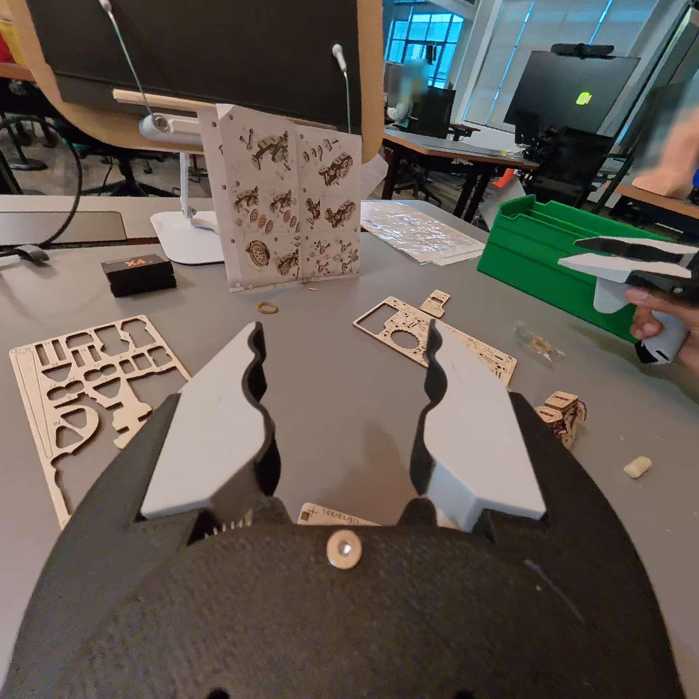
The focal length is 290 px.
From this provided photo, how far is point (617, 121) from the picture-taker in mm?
4921

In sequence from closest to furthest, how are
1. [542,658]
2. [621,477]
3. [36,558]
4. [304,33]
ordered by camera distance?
[542,658] → [36,558] → [621,477] → [304,33]

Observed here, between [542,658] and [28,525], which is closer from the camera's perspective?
[542,658]

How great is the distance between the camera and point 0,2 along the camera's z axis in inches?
75.88

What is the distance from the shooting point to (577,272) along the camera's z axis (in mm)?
409

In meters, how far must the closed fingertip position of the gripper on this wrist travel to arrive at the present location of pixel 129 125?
0.282

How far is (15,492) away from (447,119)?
13.937 ft

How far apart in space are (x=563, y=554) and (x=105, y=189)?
2.675 metres

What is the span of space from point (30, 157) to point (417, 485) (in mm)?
3830

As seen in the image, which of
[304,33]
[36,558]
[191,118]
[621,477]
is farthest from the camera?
[304,33]

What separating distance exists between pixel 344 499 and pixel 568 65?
22.567ft

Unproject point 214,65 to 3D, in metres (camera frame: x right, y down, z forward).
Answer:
(-0.124, -0.260, 0.268)

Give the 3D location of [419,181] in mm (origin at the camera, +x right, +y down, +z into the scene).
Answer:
(825, -1974, 3453)

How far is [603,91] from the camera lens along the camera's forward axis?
13.739 ft

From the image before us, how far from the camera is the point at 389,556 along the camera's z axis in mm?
49

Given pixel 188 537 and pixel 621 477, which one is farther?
pixel 621 477

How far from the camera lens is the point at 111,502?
6.0 centimetres

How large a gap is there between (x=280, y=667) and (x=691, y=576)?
0.293 m

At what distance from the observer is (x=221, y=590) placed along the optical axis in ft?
0.149

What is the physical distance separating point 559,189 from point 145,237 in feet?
11.264

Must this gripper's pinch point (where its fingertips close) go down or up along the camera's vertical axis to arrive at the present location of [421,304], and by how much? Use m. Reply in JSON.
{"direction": "up", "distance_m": 0.045}

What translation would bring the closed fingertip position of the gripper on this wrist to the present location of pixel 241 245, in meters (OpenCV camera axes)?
(-0.109, -0.090, 0.143)

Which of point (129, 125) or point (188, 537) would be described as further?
point (129, 125)

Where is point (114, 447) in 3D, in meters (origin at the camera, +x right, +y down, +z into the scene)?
(-0.147, 0.061, 0.183)

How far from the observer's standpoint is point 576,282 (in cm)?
41.6

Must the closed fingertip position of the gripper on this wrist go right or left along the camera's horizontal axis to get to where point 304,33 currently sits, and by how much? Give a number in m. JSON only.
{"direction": "left", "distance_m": 0.046}

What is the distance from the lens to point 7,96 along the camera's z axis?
106.5cm
